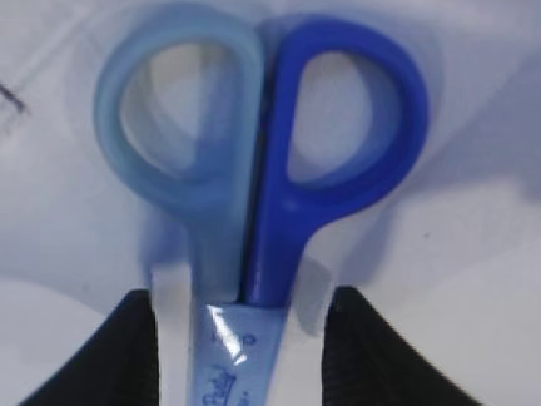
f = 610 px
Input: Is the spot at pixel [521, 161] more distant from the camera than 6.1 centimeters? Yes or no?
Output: Yes
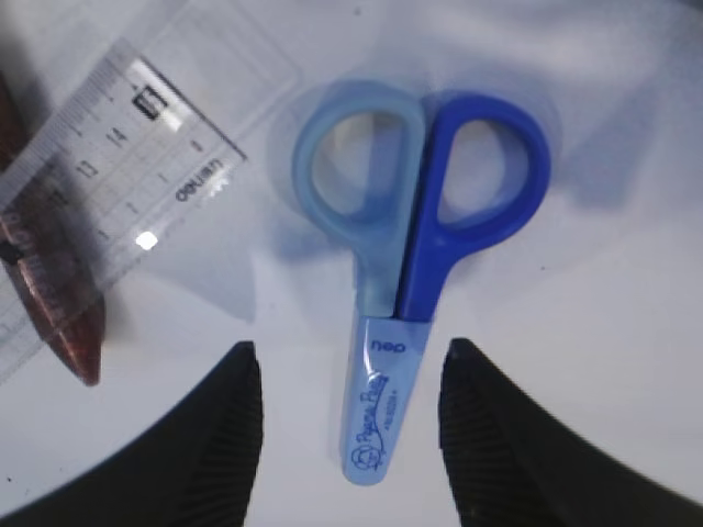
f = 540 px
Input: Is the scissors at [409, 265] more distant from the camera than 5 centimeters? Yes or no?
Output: Yes
